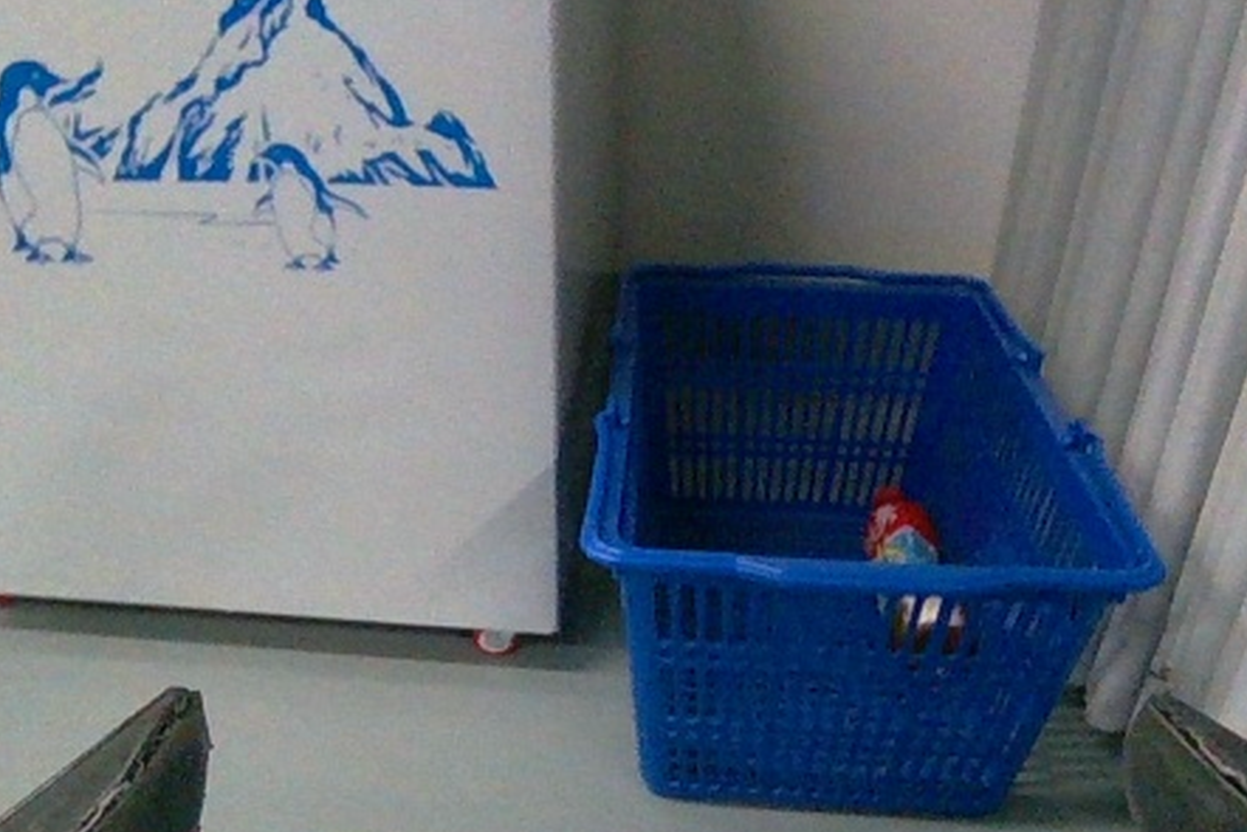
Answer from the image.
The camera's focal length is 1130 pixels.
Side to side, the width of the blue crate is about thirteen inches.
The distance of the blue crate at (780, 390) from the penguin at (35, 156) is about twenty-six inches.
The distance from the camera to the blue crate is forty-two inches.
